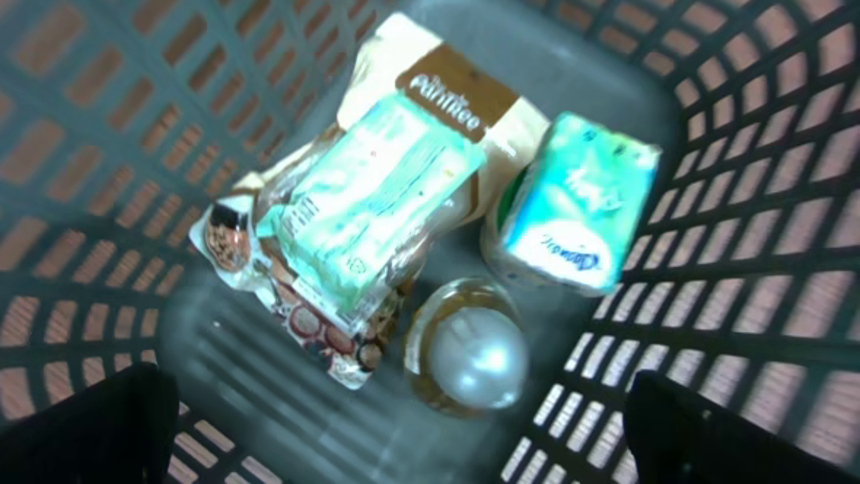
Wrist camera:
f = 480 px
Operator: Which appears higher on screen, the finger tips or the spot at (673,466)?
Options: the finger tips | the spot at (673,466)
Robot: the finger tips
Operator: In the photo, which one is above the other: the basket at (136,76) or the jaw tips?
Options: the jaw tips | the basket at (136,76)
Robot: the basket at (136,76)
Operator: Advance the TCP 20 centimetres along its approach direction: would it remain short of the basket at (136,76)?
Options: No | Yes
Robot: No
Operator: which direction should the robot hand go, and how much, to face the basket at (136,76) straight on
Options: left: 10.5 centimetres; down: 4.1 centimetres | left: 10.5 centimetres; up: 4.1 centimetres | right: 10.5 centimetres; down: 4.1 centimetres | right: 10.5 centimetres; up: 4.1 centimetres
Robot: left: 10.5 centimetres; up: 4.1 centimetres
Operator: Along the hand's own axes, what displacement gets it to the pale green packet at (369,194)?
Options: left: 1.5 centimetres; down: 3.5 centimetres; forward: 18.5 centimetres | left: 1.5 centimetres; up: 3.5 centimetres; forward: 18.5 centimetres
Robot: left: 1.5 centimetres; down: 3.5 centimetres; forward: 18.5 centimetres
